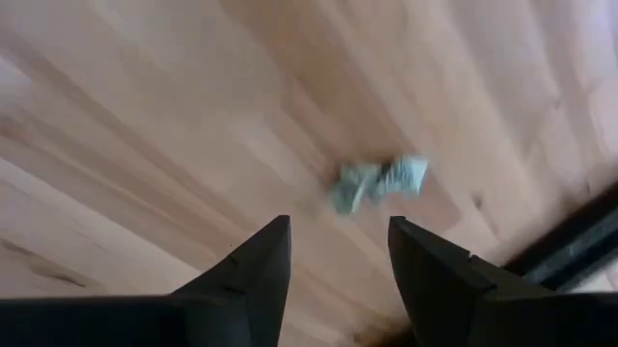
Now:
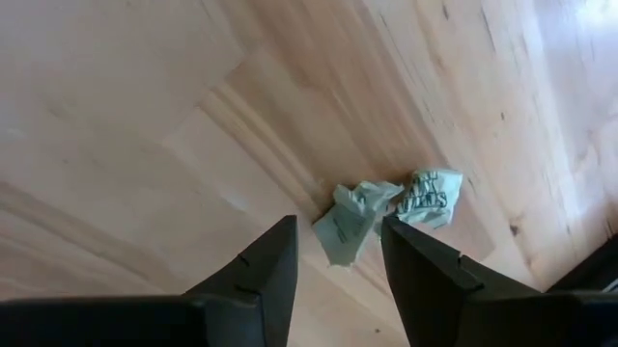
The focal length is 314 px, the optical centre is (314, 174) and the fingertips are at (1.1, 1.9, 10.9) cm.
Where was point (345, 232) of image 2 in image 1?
[347, 194]
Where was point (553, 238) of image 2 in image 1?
[513, 212]
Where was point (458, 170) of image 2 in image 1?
[425, 157]
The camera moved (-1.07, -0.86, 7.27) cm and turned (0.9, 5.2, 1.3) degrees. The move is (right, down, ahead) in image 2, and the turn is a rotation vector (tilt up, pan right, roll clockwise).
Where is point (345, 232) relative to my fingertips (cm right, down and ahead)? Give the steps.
Same point in image 1: (347, 194)
Lens distortion: small
Without the rotation = (347, 194) rotated by (-0.9, -5.2, -1.3) degrees = (319, 198)
Shift in y = 198 - 232 = -34 px
Pixels from centre = 198 - 174 = 24 px
Depth = (focal length · move down - pixels from centre · move ahead) / shift = (314 · (-0.86) - 24 · 7.27) / (-34) = (-270.04 - 174.48) / (-34) = -444.52 / (-34) = 13.1 cm
Right of the camera = (x - centre x) · depth / focal length = (345 - 314) · 13.1 / 314 = 1.3 cm
Down from the camera = (y - centre y) · depth / focal length = (232 - 174) · 13.1 / 314 = 2.4 cm
Offset = (right, down, depth) - fingertips = (1.3, 2.4, 13.1) - (1.1, 1.9, 10.9) = (0.2, 0.5, 2.2) cm
Is that point where the fingertips would close? no
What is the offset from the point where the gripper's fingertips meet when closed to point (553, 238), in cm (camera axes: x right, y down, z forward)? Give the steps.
Same point in image 1: (513, 212)
Lens distortion: small
Without the rotation = (513, 212) rotated by (-0.9, -5.2, -1.3) degrees = (476, 211)
Shift in x = 476 - 553 = -77 px
Pixels from centre = 476 - 314 = 162 px
Depth = (focal length · move right - pixels from centre · move ahead) / shift = (314 · (-1.07) - 162 · 7.27) / (-77) = (-335.98 - 1177.74) / (-77) = -1513.72 / (-77) = 19.7 cm
Right of the camera ≈ 15.2 cm
Down from the camera ≈ 4.1 cm
Offset = (right, down, depth) - fingertips = (15.2, 4.1, 19.7) - (1.1, 1.9, 10.9) = (14.1, 2.2, 8.8) cm
Is that point where the fingertips would close? no
